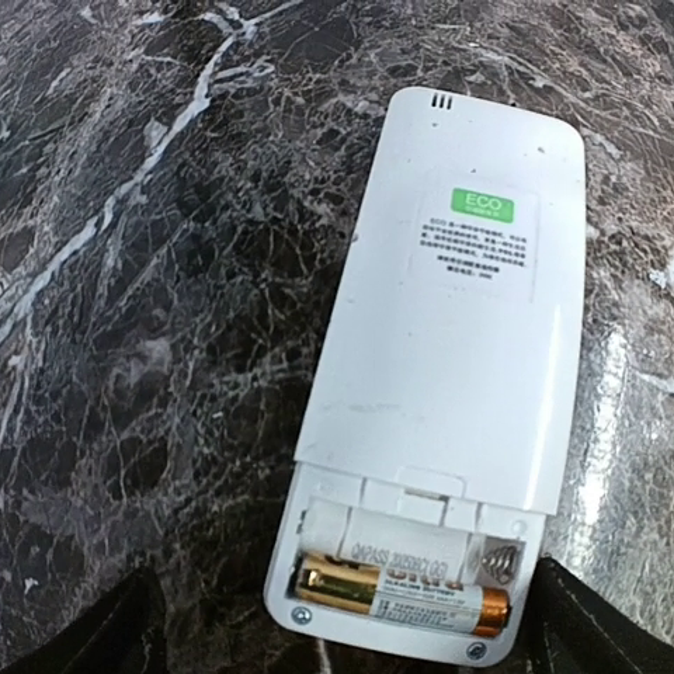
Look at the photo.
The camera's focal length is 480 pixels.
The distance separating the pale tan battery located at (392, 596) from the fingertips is 1.2 cm.
